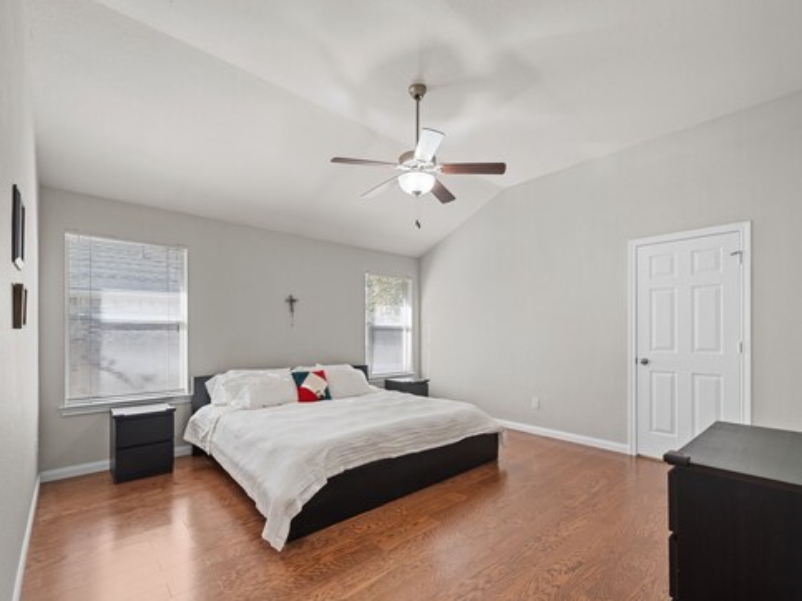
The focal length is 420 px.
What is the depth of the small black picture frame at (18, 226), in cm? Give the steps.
Edge pixels: (18, 186), (17, 268)
Actual size ≈ 34.9 cm
Size in pixels = √((18 - 17)² + (268 - 186)²) = 82 px
Depth = focal length · actual size / size in pixels = 420 · 34.9 / 82 = 178.8 cm
